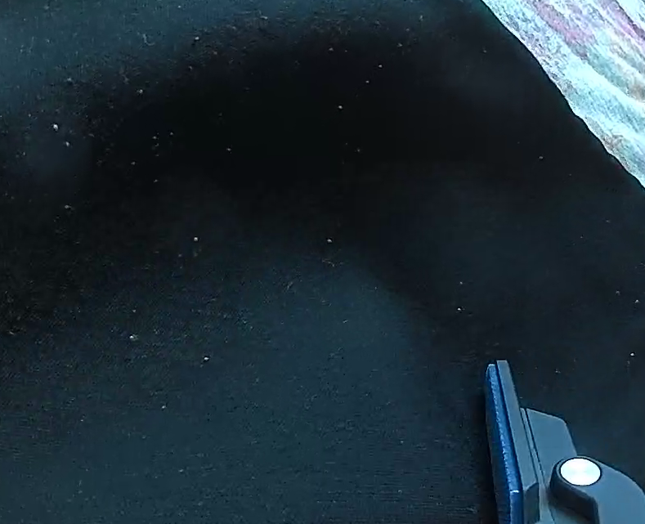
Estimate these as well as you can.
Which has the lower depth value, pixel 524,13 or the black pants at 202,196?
The black pants at 202,196.
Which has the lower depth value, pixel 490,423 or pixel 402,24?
Pixel 490,423.
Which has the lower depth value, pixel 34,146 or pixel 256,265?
Pixel 34,146.
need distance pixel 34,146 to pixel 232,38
4.8 cm.
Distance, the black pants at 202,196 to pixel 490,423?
7.9 cm.
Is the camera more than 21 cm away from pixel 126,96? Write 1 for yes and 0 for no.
0
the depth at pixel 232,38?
10.1 cm.
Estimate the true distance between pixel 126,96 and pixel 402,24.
7.8 cm.
